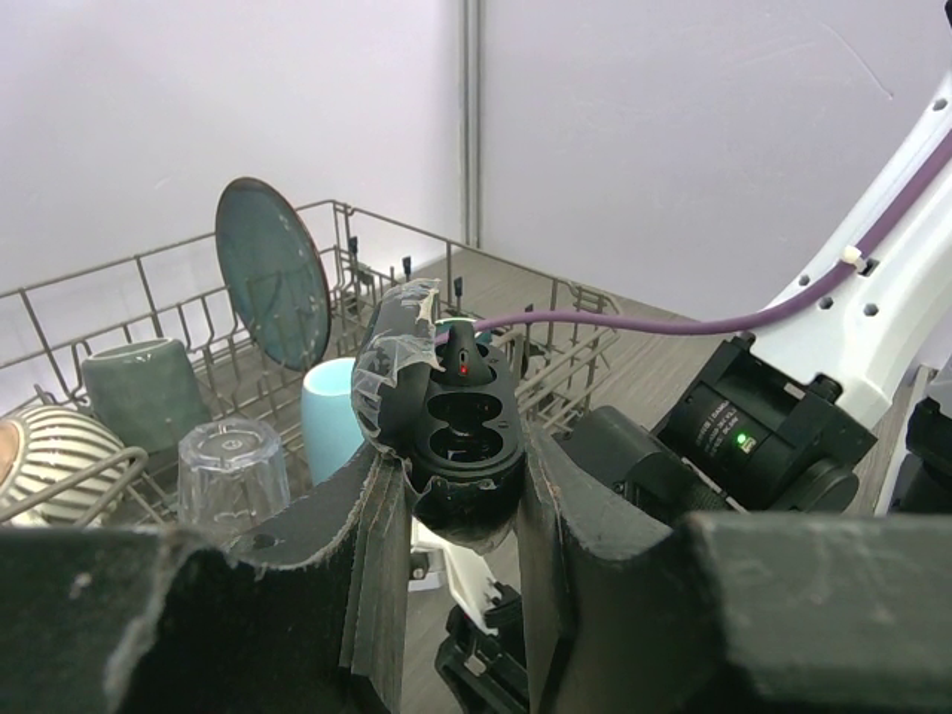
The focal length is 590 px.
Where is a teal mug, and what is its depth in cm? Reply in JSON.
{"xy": [143, 393], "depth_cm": 48.8}
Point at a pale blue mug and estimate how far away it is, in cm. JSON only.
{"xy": [332, 432], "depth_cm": 43.9}
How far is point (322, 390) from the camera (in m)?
0.44
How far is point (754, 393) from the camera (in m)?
0.27
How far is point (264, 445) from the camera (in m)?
0.41
